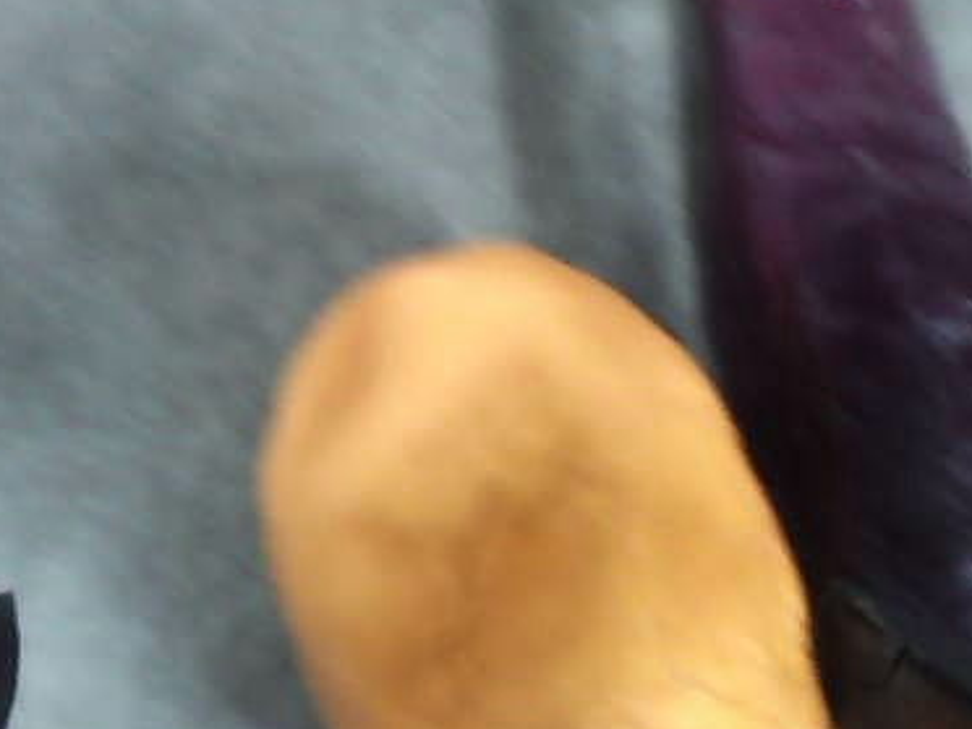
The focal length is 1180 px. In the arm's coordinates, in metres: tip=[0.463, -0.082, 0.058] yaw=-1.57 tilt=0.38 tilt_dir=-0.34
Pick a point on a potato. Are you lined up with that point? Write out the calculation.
Potato: pixel (547, 620)
Spot straight below the gripper: (421, 628)
Error right in the image ≈ 0.012 m
Error up in the image ≈ 0.002 m
Image right, in the arm's axes = (cos(yaw), sin(yaw)) = (cos(-1.57), sin(-1.57)) = (0.001, -1.000)
Image up, in the arm's axes = (-sin(yaw), cos(yaw)) = (1.000, 0.001)
Move = error right · image right + error up · image up = 0.012 · (0.001, -1.000) + 0.002 · (1.000, 0.001) = (0.002, -0.012) m
Target = tip + move = (0.463, -0.082) + (0.002, -0.012) = (0.465, -0.094) m
Length of the move = √(0.002² + (-0.012)²) = 0.012 m
Lined up (within 0.02 m)? 0.012 < 0.02, so yes
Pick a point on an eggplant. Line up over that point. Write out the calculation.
Eggplant: pixel (889, 283)
Spot straight below the gripper: (421, 628)
Error right in the image ≈ 0.060 m
Error up in the image ≈ 0.040 m
Image right, in the arm's axes = (cos(yaw), sin(yaw)) = (cos(-1.57), sin(-1.57)) = (0.001, -1.000)
Image up, in the arm's axes = (-sin(yaw), cos(yaw)) = (1.000, 0.001)
Move = error right · image right + error up · image up = 0.060 · (0.001, -1.000) + 0.040 · (1.000, 0.001) = (0.040, -0.060) m
Target = tip + move = (0.463, -0.082) + (0.040, -0.060) = (0.503, -0.142) m
Length of the move = √(0.040² + (-0.060)²) = 0.072 m
Lined up before the move (within 0.02 m)? 0.072 ≥ 0.02, so no
